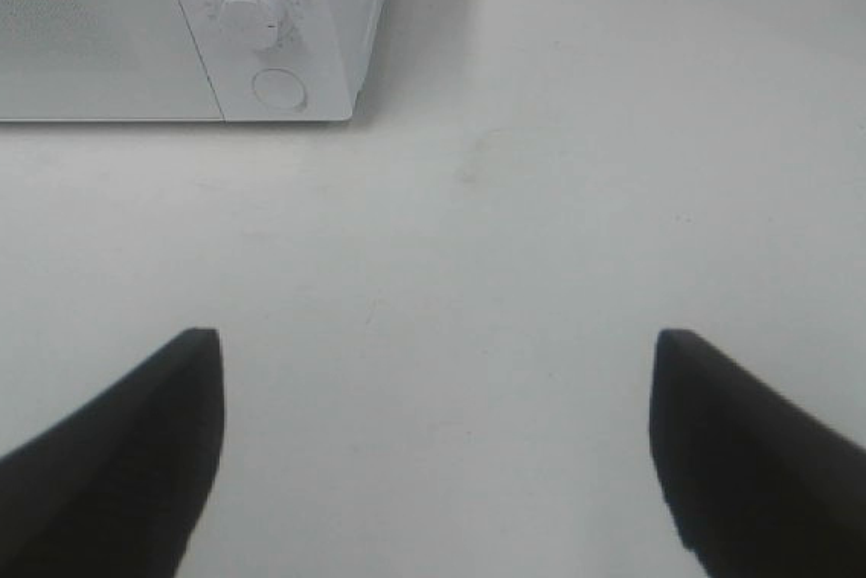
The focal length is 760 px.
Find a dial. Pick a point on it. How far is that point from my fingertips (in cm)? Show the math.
Where the fingertips would meet: at (440, 380), depth ≈ 12.0 cm
Dial: at (250, 14), depth ≈ 45.4 cm
Ahead = object depth - fingertip depth = 45.4 - 12.0 = 33.4 cm
Right of the fingertips ≈ -11.2 cm
Down from the fingertips ≈ -13.1 cm
Distance = √(ahead² + right² + down²) = √(33.4² + (-11.2)² + (-13.1)²) = 37.6 cm
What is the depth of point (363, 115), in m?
0.56
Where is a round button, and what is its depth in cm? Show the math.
Position in the image: (278, 89)
Edge pixels: (253, 89), (305, 89)
Span in pixels = 305 - 253 = 52 px
Physical span ≈ 3.6 cm
Depth = focal length · physical span / span in pixels = 760 · 3.6 / 52 = 52.6 cm
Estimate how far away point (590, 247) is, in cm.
46.5
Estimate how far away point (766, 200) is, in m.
0.48
